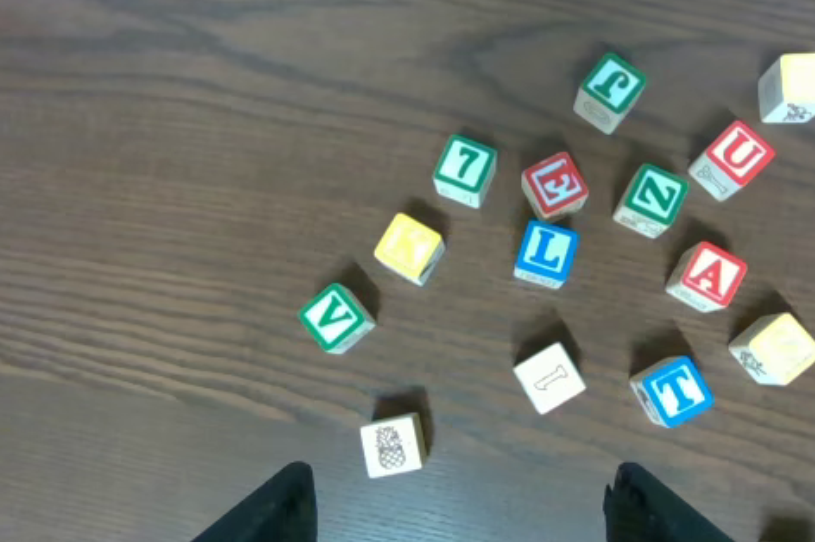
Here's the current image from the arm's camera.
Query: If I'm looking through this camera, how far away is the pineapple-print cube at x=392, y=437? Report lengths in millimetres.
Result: 314 mm
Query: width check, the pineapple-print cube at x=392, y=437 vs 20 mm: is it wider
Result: Yes
